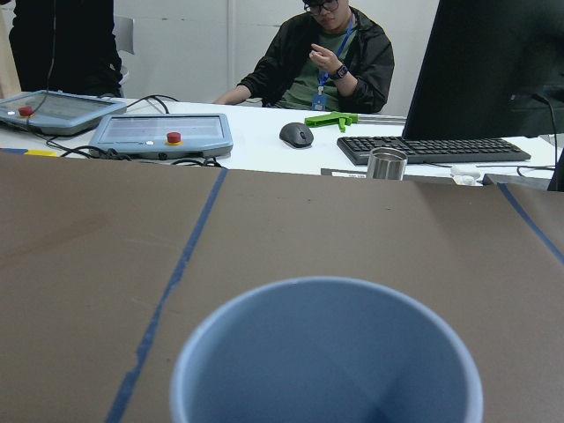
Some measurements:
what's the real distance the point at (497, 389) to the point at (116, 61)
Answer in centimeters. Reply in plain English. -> Around 165.3 cm, point to point.
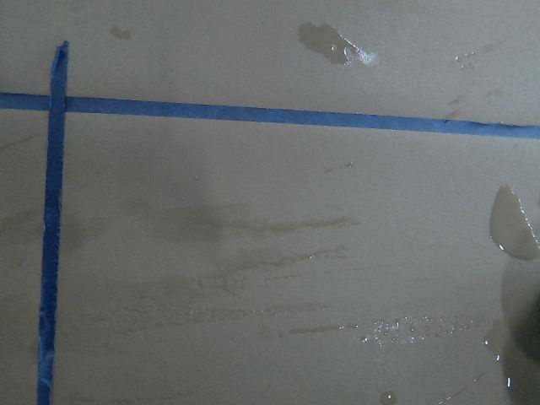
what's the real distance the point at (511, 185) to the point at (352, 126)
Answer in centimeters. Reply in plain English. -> Around 13.2 cm, point to point.
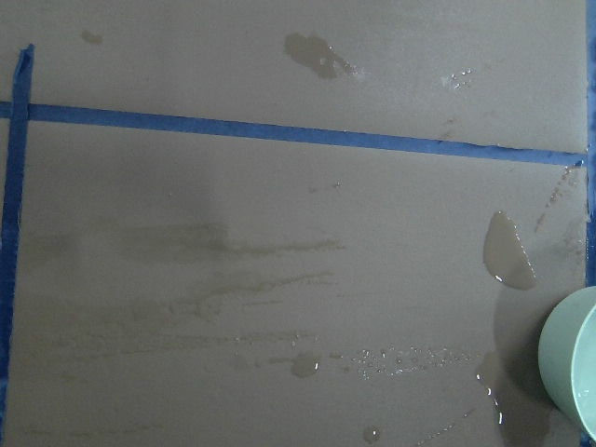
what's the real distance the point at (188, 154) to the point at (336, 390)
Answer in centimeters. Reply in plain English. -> Around 18.1 cm, point to point.
